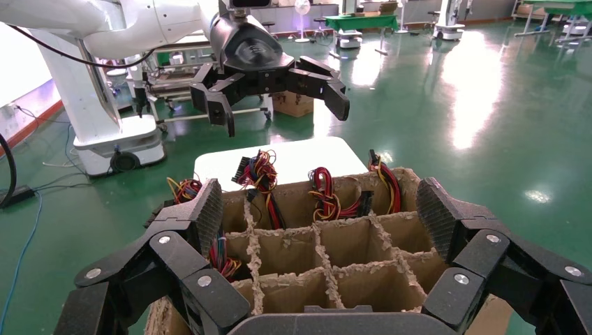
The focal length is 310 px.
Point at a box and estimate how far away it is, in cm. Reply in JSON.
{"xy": [292, 104], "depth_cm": 340.3}
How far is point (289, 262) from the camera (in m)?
0.47
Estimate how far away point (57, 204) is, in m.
2.27
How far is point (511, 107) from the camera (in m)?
3.56
